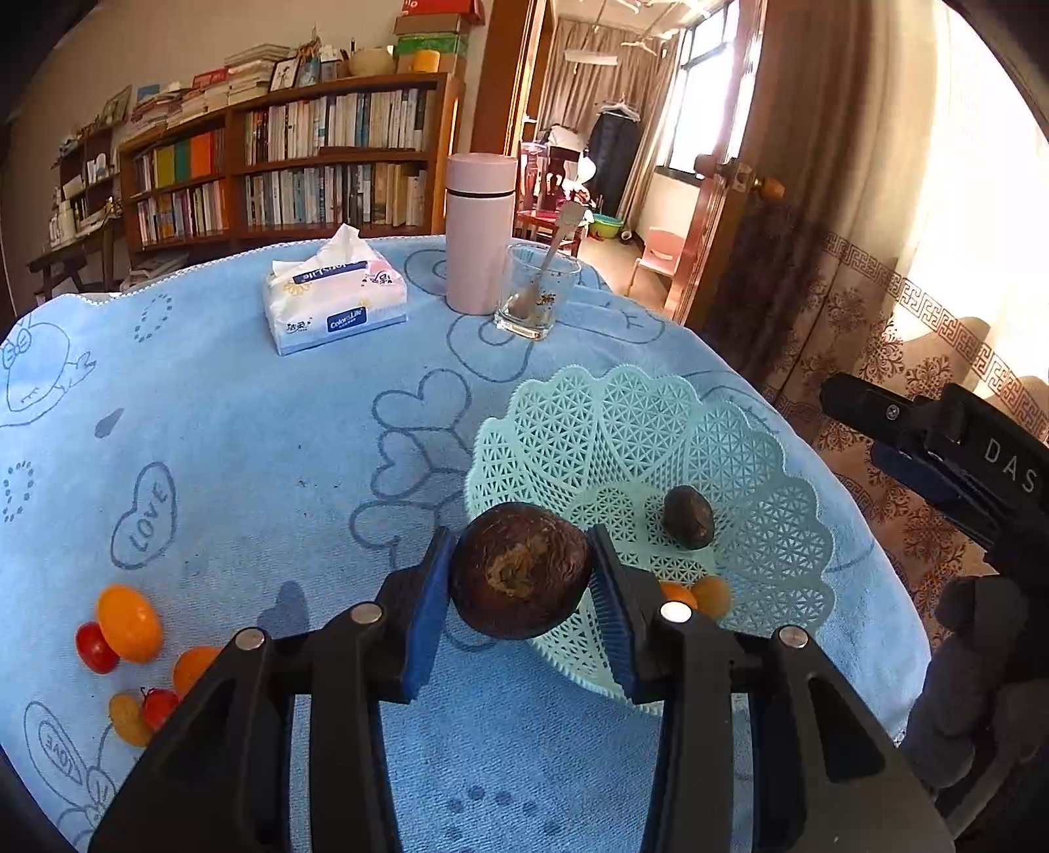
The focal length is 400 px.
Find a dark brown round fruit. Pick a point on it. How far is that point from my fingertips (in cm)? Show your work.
Where the fingertips would meet: at (519, 538), depth ≈ 13.1 cm
Dark brown round fruit: at (518, 561), depth ≈ 10.4 cm
Ahead = object depth - fingertip depth = 10.4 - 13.1 = -2.7 cm
Right of the fingertips ≈ 0.0 cm
Down from the fingertips ≈ 0.0 cm
Distance = √(ahead² + right² + down²) = √((-2.7)² + 0.0² + 0.0²) = 2.7 cm
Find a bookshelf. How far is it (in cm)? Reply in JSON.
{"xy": [223, 193], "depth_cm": 102.4}
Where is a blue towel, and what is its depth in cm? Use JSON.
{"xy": [176, 460], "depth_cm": 20.3}
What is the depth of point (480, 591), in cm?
10.2
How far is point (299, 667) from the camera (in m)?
0.060
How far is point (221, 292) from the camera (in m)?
0.336
